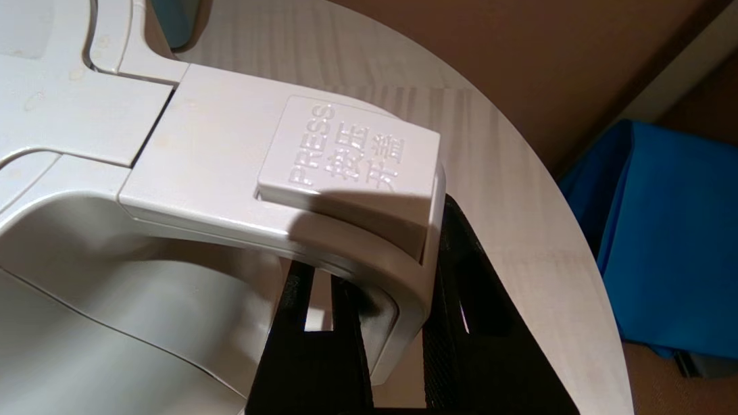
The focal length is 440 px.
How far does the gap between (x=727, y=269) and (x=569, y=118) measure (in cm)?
23.3

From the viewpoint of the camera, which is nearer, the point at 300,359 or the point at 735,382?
the point at 300,359

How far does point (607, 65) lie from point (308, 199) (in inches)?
19.80

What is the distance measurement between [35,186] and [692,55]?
22.29 inches

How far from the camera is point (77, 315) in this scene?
0.09 metres

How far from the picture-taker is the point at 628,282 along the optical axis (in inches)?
17.81

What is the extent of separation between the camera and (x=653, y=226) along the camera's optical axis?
45.1 cm

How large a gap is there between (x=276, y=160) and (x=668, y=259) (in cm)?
50.2

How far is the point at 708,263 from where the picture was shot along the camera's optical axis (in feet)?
1.51

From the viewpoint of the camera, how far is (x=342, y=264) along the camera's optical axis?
2.94 inches

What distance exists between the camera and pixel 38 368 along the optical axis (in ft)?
0.31

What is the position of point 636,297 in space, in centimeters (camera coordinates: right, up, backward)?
(27.4, -9.3, -45.5)

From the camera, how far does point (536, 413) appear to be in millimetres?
68

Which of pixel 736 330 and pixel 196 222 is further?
pixel 736 330

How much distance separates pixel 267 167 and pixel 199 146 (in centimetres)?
1.3

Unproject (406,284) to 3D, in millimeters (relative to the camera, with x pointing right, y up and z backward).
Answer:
(6, -14, -77)

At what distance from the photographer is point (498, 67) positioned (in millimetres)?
478

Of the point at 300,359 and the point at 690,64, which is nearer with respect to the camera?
the point at 300,359

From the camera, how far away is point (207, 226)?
0.231ft

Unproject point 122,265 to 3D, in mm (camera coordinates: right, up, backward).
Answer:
(-51, -12, -88)
